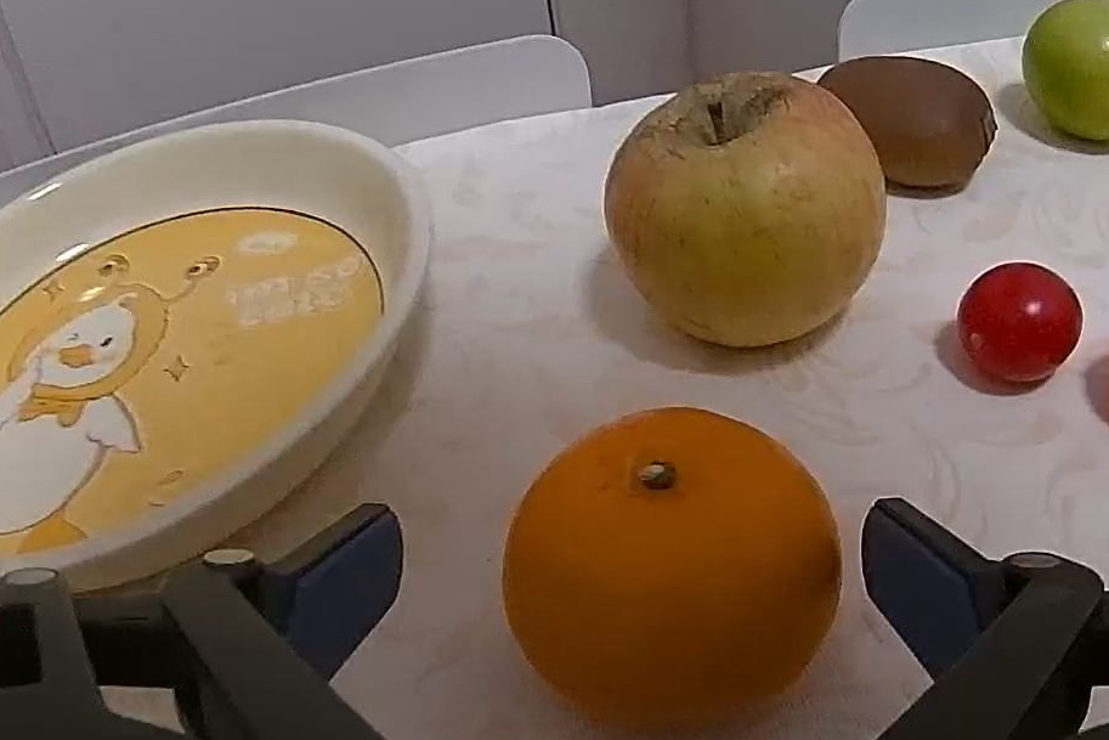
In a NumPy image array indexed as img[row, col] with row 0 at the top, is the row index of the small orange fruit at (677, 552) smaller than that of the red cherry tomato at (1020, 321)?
No.
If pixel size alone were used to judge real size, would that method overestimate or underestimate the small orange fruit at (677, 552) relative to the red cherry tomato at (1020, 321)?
Overestimate.
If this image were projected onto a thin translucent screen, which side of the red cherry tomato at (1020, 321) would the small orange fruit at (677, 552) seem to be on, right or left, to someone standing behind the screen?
Right.
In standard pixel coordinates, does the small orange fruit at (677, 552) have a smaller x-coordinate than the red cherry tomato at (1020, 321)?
Yes.
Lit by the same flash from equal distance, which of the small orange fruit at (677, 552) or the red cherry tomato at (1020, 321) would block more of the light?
The small orange fruit.
